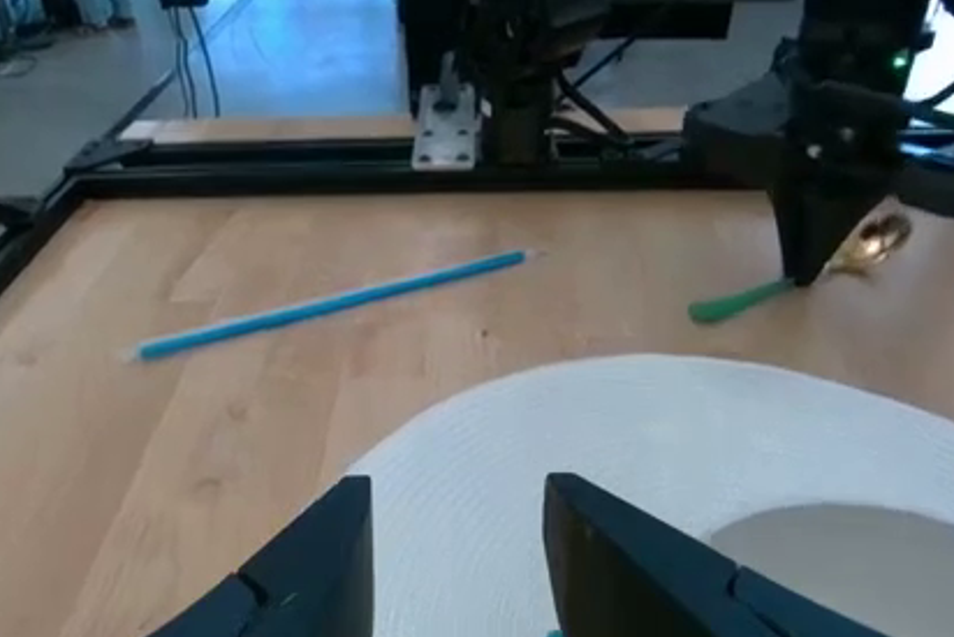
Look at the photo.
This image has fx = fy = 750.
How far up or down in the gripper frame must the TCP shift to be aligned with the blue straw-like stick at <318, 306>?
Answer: 7.0 centimeters down
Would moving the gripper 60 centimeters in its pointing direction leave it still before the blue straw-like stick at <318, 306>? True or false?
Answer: false
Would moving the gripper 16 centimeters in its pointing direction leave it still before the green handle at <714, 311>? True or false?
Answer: true
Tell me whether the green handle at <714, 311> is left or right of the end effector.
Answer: right
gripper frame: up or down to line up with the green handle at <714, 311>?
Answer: down
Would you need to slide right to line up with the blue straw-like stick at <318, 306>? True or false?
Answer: false
